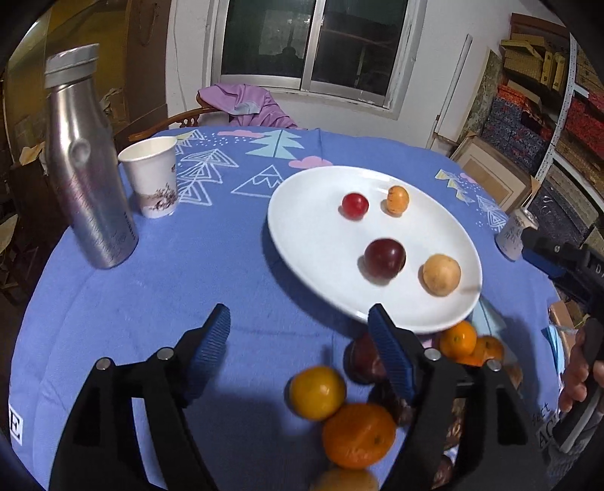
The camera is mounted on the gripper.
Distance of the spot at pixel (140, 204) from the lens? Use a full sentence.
In camera coordinates, the spot at pixel (140, 204) has a depth of 22.6 cm.
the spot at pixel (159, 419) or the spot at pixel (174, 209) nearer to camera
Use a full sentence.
The nearer to the camera, of the spot at pixel (159, 419) and the spot at pixel (174, 209), is the spot at pixel (159, 419).
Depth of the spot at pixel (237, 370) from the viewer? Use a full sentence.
The z-distance from the camera to the spot at pixel (237, 370) is 14.8 cm.
